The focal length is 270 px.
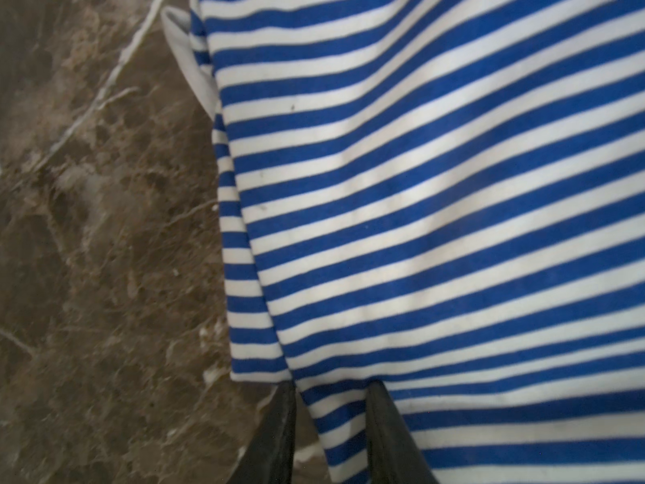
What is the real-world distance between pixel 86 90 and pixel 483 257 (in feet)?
0.628

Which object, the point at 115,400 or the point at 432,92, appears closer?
the point at 432,92

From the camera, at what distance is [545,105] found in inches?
2.80

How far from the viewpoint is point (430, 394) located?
88mm

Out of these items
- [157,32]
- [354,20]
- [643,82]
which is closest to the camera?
[643,82]

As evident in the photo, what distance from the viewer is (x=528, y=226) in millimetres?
74

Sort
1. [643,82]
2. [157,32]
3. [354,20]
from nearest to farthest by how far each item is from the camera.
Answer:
[643,82] < [354,20] < [157,32]

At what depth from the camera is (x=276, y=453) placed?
0.065m

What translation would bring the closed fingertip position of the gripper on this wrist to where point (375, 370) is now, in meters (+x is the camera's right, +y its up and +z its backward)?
(0.015, 0.010, 0.006)

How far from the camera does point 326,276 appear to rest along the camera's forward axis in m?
0.091

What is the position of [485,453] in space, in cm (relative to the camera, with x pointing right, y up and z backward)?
(5.1, -6.1, -8.2)

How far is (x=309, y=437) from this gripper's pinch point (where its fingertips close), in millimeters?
25

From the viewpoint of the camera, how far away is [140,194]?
129mm

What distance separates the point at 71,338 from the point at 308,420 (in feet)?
0.407

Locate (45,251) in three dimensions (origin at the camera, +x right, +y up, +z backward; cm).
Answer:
(-14.2, -0.4, -14.3)

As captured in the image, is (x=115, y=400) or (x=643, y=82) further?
(x=115, y=400)

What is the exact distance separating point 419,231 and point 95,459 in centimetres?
17.8

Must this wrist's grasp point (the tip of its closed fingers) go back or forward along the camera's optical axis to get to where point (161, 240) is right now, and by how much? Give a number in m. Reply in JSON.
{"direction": "forward", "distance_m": 0.030}

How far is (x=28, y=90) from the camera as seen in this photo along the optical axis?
0.487 feet

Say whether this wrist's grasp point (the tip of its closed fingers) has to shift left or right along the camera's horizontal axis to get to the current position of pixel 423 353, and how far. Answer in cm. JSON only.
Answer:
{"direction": "right", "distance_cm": 2.9}

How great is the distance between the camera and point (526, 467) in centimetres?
7.9

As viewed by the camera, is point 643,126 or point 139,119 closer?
point 643,126

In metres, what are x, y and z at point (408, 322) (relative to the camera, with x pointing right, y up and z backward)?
(0.027, -0.024, -0.085)

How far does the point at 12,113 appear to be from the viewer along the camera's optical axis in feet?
0.496

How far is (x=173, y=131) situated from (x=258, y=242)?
0.074 m

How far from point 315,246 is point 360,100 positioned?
0.048 meters

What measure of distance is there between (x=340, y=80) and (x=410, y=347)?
8.5 cm
